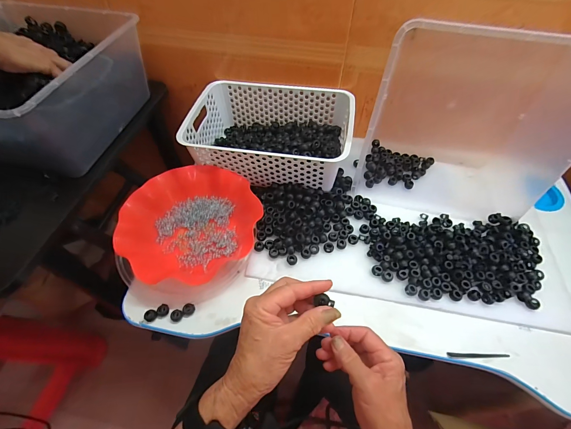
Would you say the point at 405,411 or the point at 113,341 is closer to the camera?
the point at 405,411

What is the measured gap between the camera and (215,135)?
0.640 m

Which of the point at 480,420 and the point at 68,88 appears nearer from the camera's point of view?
the point at 68,88

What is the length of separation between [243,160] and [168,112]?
286 millimetres

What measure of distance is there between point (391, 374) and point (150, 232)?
42.4 centimetres

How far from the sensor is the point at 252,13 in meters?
0.496

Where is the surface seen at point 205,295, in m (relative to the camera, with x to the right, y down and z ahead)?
(-0.130, 0.130, 0.450)

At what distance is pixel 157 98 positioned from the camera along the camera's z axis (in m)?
0.611

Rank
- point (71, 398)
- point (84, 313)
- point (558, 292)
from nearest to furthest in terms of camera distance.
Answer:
point (558, 292) → point (71, 398) → point (84, 313)

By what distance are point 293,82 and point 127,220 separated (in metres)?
0.413

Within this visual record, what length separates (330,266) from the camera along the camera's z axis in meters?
0.474

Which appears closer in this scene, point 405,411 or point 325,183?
point 405,411

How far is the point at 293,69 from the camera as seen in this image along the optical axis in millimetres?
556

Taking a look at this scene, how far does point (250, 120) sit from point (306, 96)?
14.7 centimetres

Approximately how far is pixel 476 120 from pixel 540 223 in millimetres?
228

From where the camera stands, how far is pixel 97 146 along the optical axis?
0.484 meters

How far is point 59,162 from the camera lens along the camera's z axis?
1.411ft

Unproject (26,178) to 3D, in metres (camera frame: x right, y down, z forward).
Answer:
(-0.400, -0.056, 0.432)

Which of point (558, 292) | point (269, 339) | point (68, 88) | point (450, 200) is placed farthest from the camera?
point (450, 200)

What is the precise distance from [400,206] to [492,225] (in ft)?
0.527

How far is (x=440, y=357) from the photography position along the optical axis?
1.316 feet

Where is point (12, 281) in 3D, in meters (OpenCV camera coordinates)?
(-0.350, 0.085, 0.357)

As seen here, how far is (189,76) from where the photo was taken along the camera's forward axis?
618 millimetres
